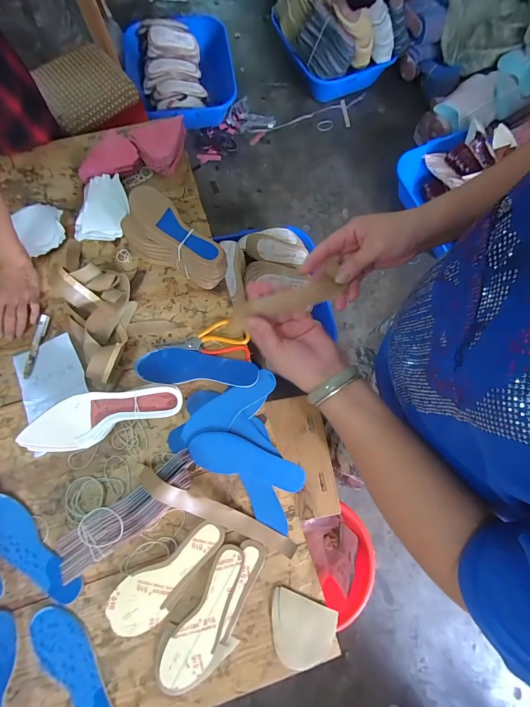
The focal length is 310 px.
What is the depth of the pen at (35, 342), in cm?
62.2
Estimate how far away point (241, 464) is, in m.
0.582
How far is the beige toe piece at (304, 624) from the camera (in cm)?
54.1
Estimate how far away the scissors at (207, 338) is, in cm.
64.1
